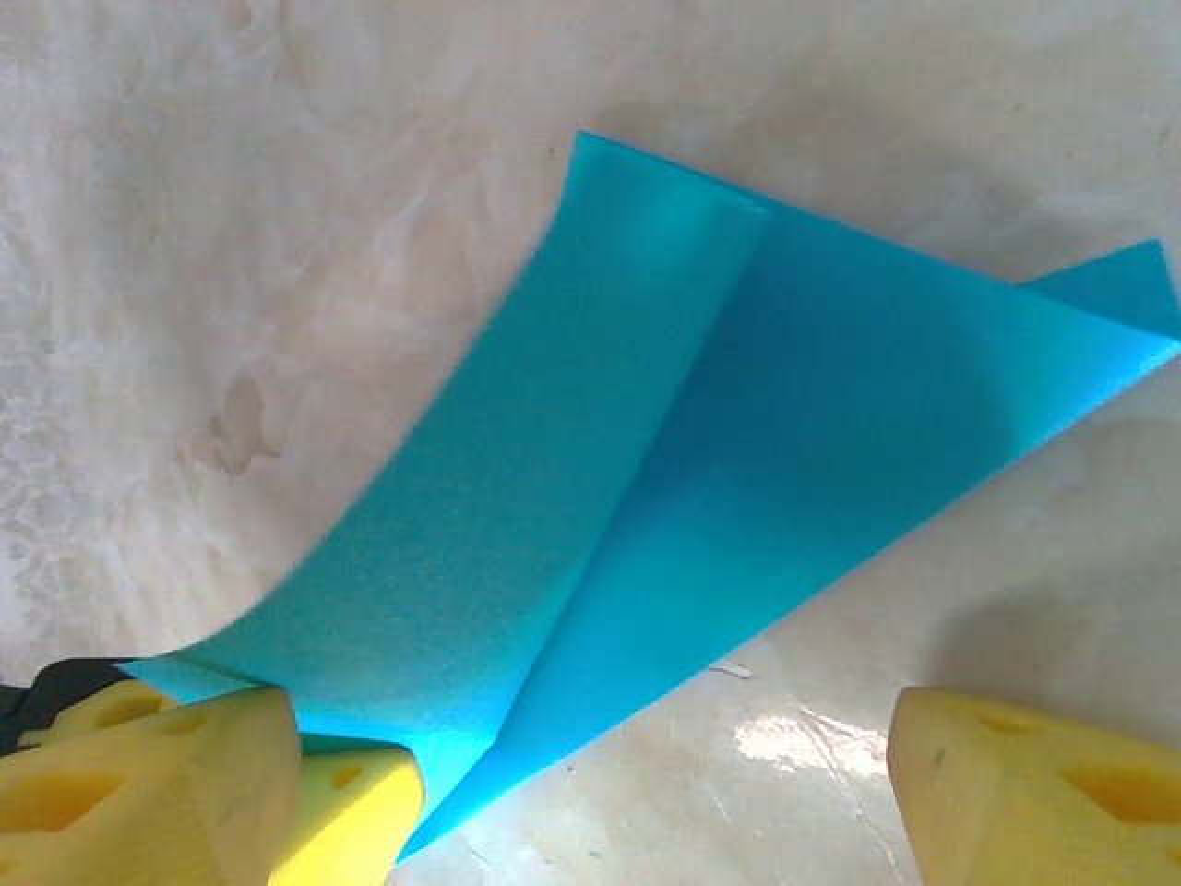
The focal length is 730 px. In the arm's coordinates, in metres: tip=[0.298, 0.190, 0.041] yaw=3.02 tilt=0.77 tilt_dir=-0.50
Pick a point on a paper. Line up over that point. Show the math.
Paper: pixel (724, 392)
Going straight down, the gripper lands at: (719, 646)
Offset right in the picture ≈ 0.001 m
Offset up in the picture ≈ 0.041 m
Picture right, in the arm's axes = (cos(yaw), sin(yaw)) = (cos(3.02), sin(3.02)) = (-0.993, 0.121)
Picture up, in the arm's axes = (-sin(yaw), cos(yaw)) = (-0.121, -0.993)
Move = offset right * picture right + offset up * picture up = 0.001 * (-0.993, 0.121) + 0.041 * (-0.121, -0.993) = (-0.006, -0.041) m
Goal = tip + move = (0.298, 0.190) + (-0.006, -0.041) = (0.292, 0.149) m
Distance to move = sqrt((-0.006)^2 + (-0.041)^2) = 0.041 m
Already lined up (within 0.02 m)? 0.041 >= 0.02, so no
